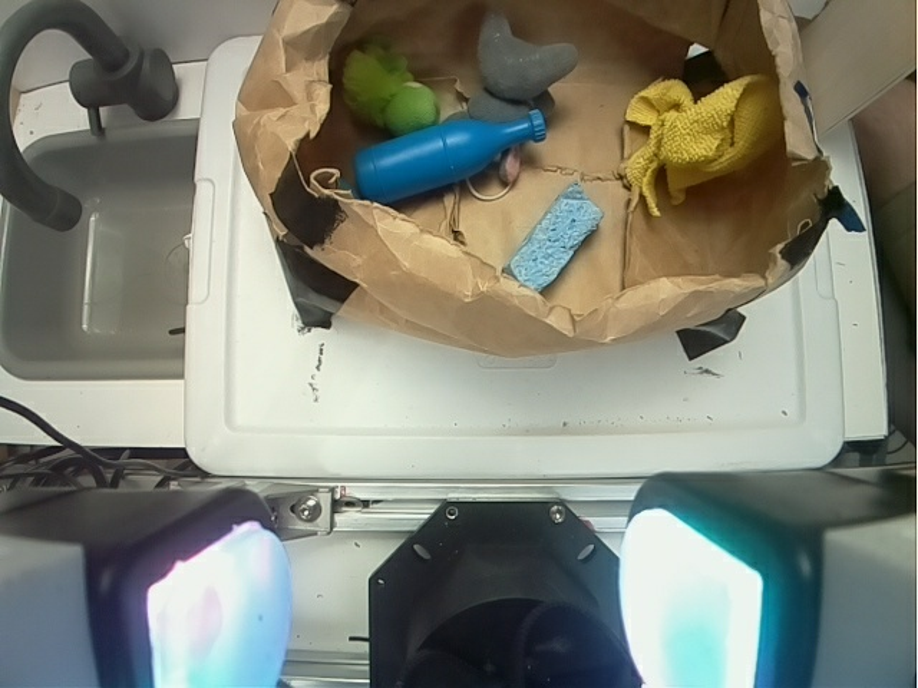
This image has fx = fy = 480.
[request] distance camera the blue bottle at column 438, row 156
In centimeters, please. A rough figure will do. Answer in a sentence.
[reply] The blue bottle at column 438, row 156 is at a depth of 26 centimeters.
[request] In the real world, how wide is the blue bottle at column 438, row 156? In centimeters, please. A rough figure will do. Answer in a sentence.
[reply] To fit around the blue bottle at column 438, row 156, the fingers should spread 3 centimeters.
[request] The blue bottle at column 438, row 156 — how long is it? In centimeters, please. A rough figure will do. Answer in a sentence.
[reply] At full length, the blue bottle at column 438, row 156 measures close to 11 centimeters.
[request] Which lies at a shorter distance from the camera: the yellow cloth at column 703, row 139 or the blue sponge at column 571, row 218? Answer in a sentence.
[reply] Comparing the yellow cloth at column 703, row 139 with the blue sponge at column 571, row 218, the nearer to the camera is the yellow cloth.
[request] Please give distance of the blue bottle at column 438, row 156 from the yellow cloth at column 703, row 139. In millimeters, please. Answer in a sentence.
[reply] The real-world distance between the blue bottle at column 438, row 156 and the yellow cloth at column 703, row 139 is approximately 136 millimeters.
